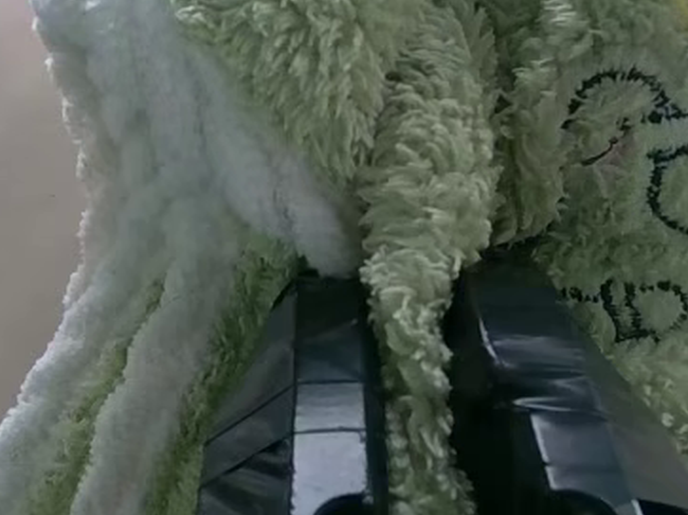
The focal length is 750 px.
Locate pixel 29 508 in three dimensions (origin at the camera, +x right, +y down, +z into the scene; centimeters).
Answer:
(-4.2, 3.3, 10.1)

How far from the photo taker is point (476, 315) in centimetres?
7.1

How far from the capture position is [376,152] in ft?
0.258

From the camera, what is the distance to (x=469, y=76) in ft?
0.269

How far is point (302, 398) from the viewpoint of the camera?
0.063m

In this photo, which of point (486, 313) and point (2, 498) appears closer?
point (486, 313)

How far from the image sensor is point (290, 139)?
0.077 meters

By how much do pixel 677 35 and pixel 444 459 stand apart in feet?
0.168

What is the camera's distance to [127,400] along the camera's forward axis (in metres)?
0.093

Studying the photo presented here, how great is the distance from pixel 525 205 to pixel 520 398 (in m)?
0.034

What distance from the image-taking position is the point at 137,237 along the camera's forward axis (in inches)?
3.60

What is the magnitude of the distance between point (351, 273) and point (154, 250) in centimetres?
2.6

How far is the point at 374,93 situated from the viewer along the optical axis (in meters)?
0.077

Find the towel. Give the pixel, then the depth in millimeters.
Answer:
[480, 158], 80 millimeters

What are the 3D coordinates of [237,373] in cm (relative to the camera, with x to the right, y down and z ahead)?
(-1.3, 1.4, 8.9)
